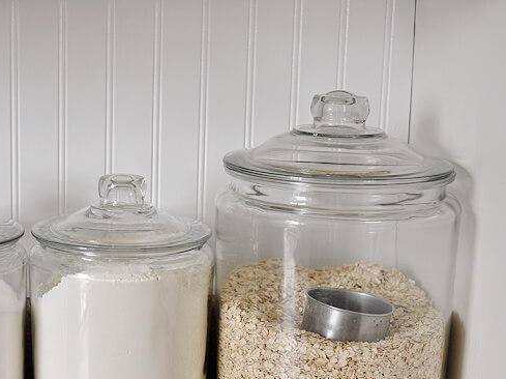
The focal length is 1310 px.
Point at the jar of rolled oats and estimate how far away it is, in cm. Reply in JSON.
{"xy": [339, 246], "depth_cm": 128.0}
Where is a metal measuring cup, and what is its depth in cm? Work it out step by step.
Pixel: (347, 315)
Opposite edges: (304, 309), (389, 320)
Apparent size = sqrt((389 - 304)^2 + (320 - 309)^2) = 86 px
Actual size ≈ 8.0 cm
Depth = focal length * actual size / apparent size = 1310 * 8.0 / 86 = 121.9 cm
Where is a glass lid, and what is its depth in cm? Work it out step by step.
Pixel: (337, 152)
Opposite edges: (230, 152), (451, 165)
Apparent size = sqrt((451 - 230)^2 + (165 - 152)^2) = 221 px
Actual size ≈ 21.4 cm
Depth = focal length * actual size / apparent size = 1310 * 21.4 / 221 = 126.9 cm
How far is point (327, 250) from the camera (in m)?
1.279
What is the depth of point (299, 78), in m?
1.394
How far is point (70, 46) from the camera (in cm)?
138.0
